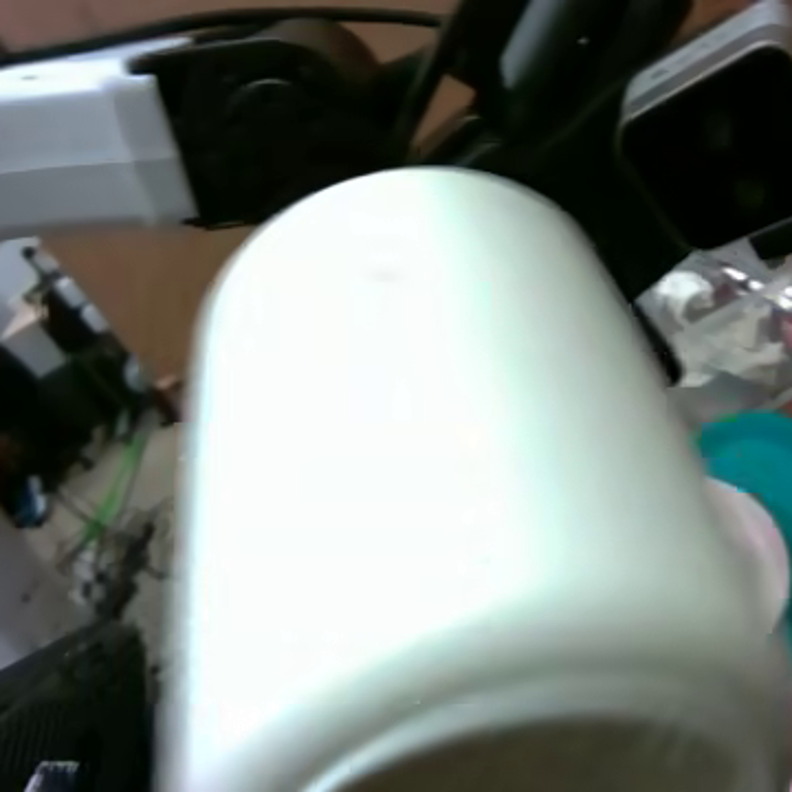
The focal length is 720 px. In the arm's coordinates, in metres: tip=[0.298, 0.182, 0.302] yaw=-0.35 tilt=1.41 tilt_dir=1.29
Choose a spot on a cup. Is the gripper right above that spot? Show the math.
Cup: pixel (445, 441)
Going straight down, the gripper lands at: (482, 654)
Gap right in the image ~ 0.012 m, after correcting for the viewing angle (in raw pixels, the point is left of the landing spot)
Gap up in the image ~ -0.004 m
Image right, in the arm's axes = (cos(yaw), sin(yaw)) = (cos(-0.35), sin(-0.35)) = (0.939, -0.343)
Image up, in the arm's axes = (-sin(yaw), cos(yaw)) = (0.343, 0.939)
Move = gap right * image right + gap up * image up = 0.012 * (0.939, -0.343) + (-0.004) * (0.343, 0.939) = (0.010, -0.008) m
Target = tip + move = (0.298, 0.182) + (0.010, -0.008) = (0.308, 0.174) m
Length of the move = sqrt(0.010**2 + (-0.008)**2) = 0.013 m
Lined up (within 0.02 m)? 0.013 < 0.02, so yes
